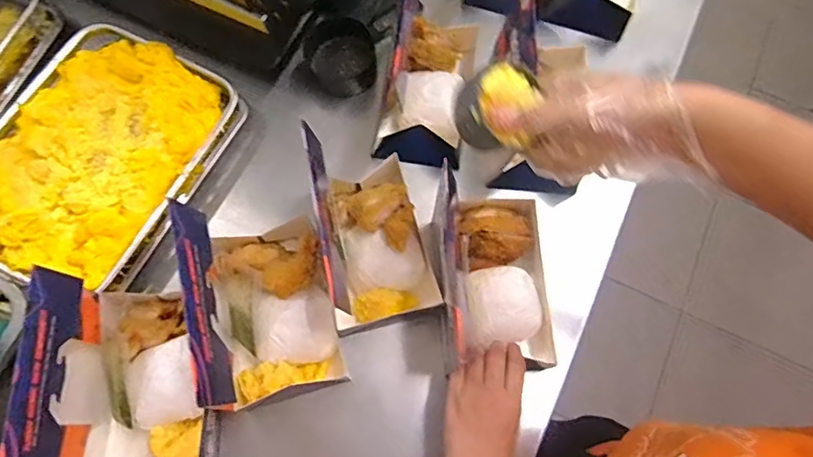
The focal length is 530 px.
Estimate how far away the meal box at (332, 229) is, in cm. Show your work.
Edges: (302, 119), (352, 334)
Physical size ≈ 22.2 cm
Size in the image = sqrt((352 - 302)^2 + (334 - 119)^2) = 221 px
Depth = focal length * physical size / size in the image = 530 * 22.2 / 221 = 53.2 cm
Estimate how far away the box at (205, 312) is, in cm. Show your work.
Edges: (179, 201), (211, 408)
Physical size ≈ 20.0 cm
Size in the image = sqrt((211 - 179)^2 + (408 - 201)^2) = 209 px
Depth = focal length * physical size / size in the image = 530 * 20.0 / 209 = 50.7 cm
